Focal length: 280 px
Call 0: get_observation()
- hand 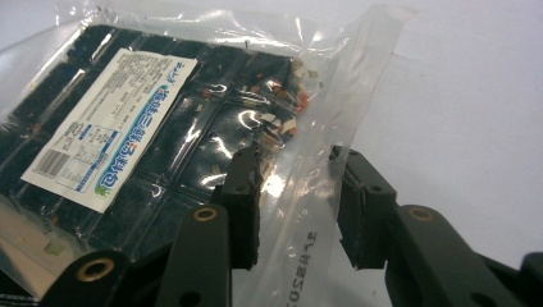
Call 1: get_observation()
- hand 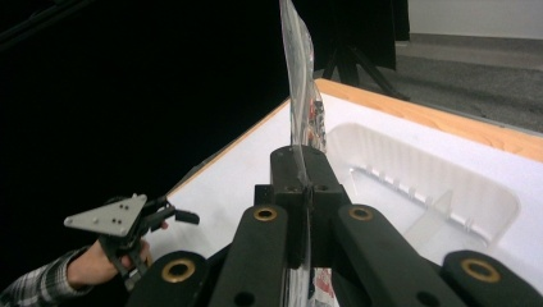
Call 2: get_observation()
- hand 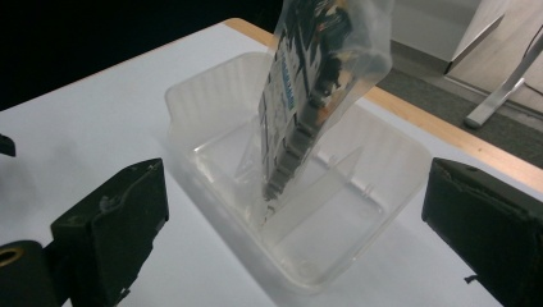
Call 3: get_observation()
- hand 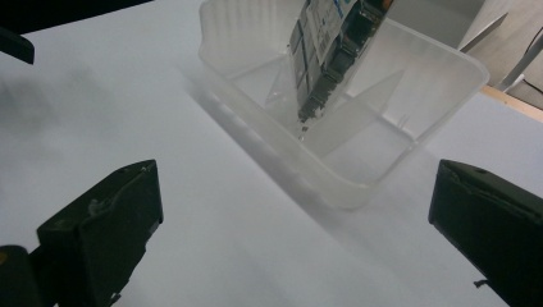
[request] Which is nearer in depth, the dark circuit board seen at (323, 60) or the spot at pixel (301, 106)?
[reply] dark circuit board seen at (323, 60)
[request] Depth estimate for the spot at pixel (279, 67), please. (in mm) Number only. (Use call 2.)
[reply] 248
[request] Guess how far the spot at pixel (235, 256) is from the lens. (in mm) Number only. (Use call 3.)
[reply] 208
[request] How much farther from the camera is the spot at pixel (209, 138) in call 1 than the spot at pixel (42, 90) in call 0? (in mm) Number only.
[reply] 1317
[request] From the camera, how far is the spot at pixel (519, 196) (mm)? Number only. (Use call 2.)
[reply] 66
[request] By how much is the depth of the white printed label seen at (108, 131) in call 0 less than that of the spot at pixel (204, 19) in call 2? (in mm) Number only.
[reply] 1224
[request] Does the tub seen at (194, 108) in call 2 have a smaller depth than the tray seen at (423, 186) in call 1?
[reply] Yes.
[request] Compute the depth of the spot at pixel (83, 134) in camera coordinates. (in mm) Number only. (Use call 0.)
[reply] 149
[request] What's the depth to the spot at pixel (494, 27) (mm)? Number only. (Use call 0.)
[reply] 159
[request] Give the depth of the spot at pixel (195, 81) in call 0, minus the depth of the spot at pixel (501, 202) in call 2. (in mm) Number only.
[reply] 87
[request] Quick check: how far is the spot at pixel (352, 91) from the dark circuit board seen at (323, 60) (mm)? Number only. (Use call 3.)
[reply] 115
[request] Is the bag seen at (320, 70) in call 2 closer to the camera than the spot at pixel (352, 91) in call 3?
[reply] Yes.
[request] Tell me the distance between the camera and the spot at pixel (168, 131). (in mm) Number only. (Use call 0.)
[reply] 140
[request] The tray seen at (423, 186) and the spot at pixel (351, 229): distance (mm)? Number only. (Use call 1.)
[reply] 352
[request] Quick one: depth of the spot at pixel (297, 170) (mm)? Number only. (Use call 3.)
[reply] 251
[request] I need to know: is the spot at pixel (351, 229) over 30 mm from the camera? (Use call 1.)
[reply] Yes.
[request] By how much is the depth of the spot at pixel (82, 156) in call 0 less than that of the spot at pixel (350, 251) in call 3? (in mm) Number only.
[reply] 70
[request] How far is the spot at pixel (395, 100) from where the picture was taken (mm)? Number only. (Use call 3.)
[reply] 285
